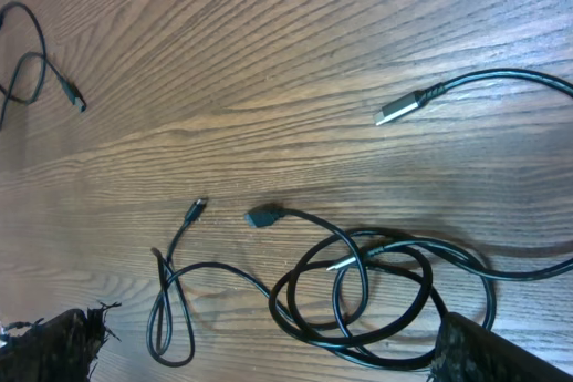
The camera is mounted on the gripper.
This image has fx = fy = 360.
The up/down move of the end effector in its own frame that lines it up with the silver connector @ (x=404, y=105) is 32 mm up.
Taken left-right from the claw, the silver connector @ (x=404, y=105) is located 80 mm to the right.
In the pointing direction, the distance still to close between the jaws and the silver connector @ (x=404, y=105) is 147 mm.
